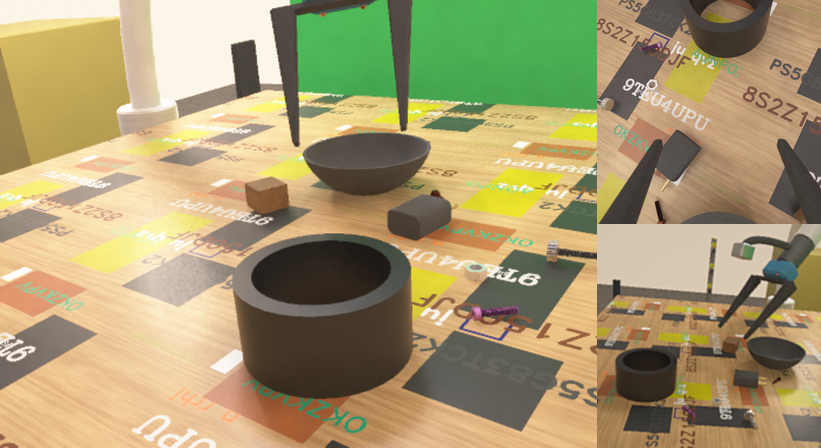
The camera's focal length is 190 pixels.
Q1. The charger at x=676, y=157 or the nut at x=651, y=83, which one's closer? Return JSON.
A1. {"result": "charger"}

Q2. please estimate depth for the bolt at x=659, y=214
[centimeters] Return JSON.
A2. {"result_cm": 18.9}

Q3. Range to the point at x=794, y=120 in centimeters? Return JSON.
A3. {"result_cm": 19.7}

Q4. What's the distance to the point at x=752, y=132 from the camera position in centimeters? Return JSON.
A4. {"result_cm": 20.1}

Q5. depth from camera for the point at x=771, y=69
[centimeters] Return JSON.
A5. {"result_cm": 21.4}

